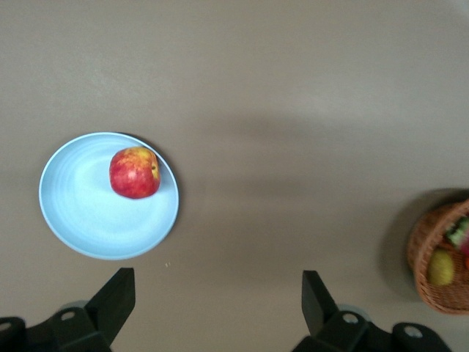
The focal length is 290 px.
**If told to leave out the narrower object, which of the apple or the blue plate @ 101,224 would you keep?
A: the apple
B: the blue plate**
B

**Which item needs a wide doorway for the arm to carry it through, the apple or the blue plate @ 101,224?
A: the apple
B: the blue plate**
B

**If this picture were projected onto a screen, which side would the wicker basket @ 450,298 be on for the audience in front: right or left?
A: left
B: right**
B

